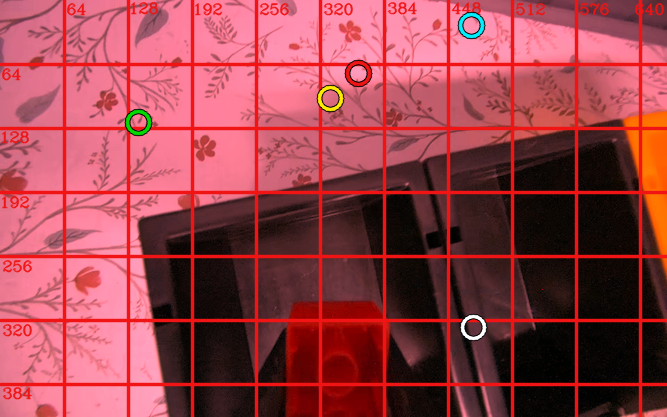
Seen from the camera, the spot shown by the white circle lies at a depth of one hundred four millimetres.
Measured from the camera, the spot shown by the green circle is one hundred sixty-three millimetres away.
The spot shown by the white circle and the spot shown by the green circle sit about two hundred thirty-three millimetres from each other.
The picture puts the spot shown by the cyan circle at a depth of two hundred twelve millimetres.
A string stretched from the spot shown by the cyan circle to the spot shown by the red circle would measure one hundred nineteen millimetres.
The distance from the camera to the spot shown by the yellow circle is one hundred eighty-six millimetres.
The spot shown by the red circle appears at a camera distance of one hundred ninety-one millimetres.
